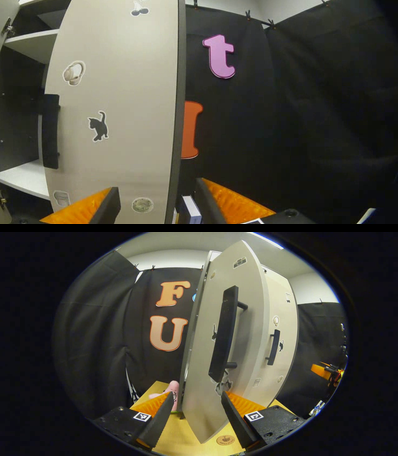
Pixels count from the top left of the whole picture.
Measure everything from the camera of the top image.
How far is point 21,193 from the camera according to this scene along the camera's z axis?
0.321m

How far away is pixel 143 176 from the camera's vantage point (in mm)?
300

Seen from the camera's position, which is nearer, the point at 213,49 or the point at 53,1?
the point at 53,1

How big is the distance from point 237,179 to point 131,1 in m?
0.997

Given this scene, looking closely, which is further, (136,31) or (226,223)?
(136,31)

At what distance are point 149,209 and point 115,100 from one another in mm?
264

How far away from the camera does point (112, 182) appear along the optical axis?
0.279 metres

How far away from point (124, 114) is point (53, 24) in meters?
0.605

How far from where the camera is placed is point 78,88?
0.265 meters

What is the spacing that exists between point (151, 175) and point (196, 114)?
1.863 feet

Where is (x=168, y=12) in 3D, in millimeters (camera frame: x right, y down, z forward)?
(-54, -261, 336)

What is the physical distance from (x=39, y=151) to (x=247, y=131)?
1015 millimetres

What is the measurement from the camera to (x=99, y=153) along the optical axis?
0.897 feet

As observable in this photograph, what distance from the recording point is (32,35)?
0.269 metres

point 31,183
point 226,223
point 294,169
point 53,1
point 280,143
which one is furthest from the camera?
point 280,143

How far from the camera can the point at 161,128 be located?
0.316 m

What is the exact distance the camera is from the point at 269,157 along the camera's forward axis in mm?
955

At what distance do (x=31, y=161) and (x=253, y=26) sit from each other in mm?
1498

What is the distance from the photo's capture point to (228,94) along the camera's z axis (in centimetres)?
92.1

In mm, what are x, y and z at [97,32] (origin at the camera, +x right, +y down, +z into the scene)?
(-200, -194, 281)

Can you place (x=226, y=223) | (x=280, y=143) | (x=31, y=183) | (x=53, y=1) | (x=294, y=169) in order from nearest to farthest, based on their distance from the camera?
(x=226, y=223) < (x=31, y=183) < (x=53, y=1) < (x=294, y=169) < (x=280, y=143)

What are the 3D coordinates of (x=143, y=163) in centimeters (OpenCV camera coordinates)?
(-10.1, 11.0, 30.1)

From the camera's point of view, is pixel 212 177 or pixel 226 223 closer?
pixel 226 223
